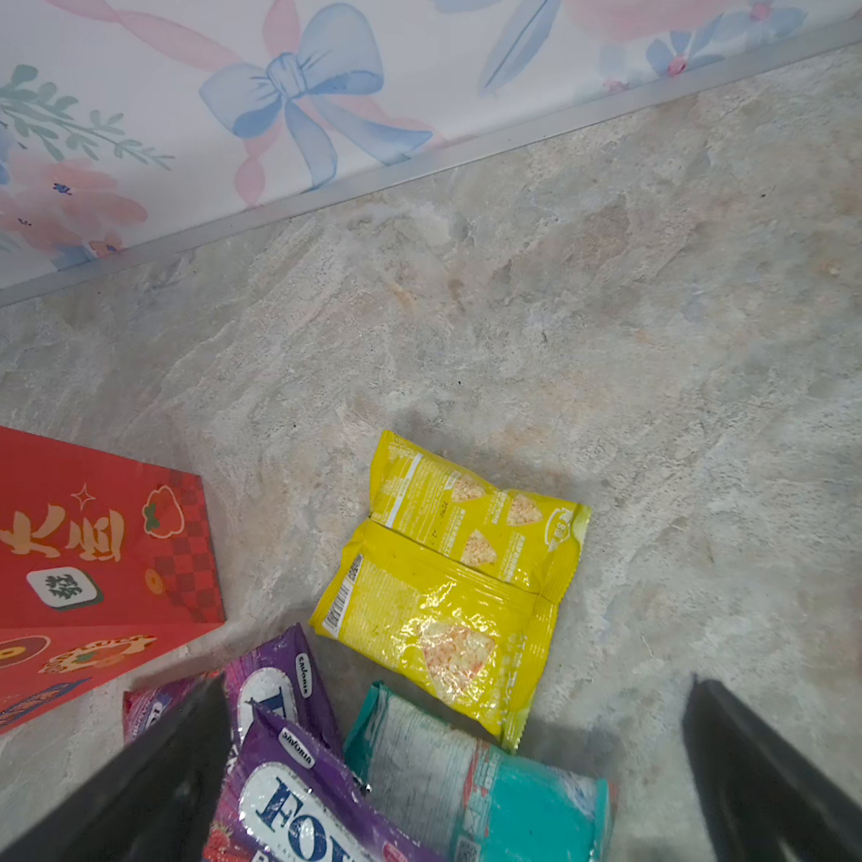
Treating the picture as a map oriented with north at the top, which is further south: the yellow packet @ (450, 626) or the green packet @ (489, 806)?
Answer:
the green packet
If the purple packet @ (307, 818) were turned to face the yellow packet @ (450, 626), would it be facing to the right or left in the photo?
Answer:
right
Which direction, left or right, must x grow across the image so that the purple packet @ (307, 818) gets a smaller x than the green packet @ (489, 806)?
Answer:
right
